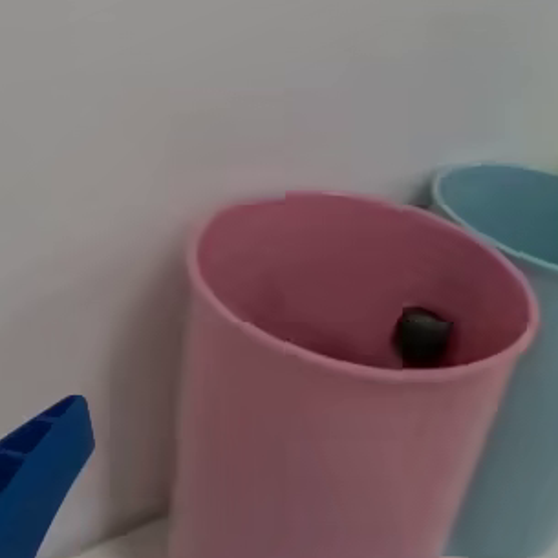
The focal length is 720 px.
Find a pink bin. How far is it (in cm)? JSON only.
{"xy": [326, 498], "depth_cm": 30.0}
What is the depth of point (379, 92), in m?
0.425
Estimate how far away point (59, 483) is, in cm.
13.8
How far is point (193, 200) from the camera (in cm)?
37.5
